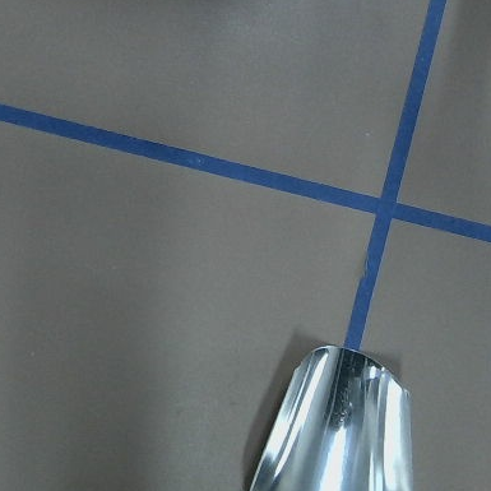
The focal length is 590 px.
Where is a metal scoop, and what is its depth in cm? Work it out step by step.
Position in the image: (336, 461)
Edges: (271, 434), (410, 434)
Apparent size = 410 - 271 = 139 px
True size ≈ 8.2 cm
Distance from the camera = focal length * true size / apparent size = 590 * 8.2 / 139 = 34.8 cm
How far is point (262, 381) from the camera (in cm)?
36.0
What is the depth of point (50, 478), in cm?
35.4
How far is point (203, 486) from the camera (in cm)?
35.8
